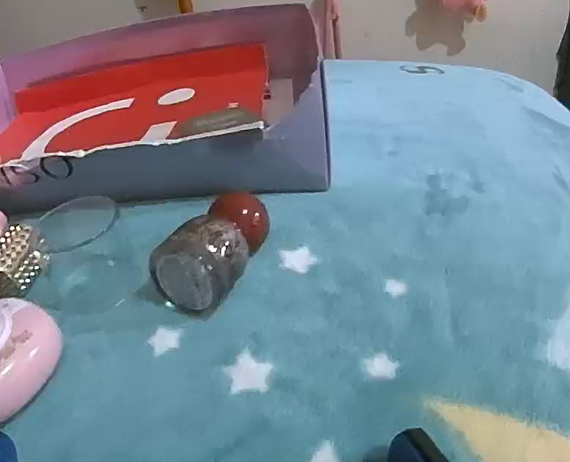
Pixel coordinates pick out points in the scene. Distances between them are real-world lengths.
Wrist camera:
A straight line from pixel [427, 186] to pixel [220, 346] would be fourteen centimetres long.
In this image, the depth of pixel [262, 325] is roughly sixteen centimetres.
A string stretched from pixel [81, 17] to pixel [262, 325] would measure one hundred thirty-nine centimetres.
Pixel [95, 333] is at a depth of sixteen centimetres.
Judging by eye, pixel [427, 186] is twenty-three centimetres from the camera.
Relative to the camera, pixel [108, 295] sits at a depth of seventeen centimetres.
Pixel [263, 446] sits twelve centimetres from the camera.
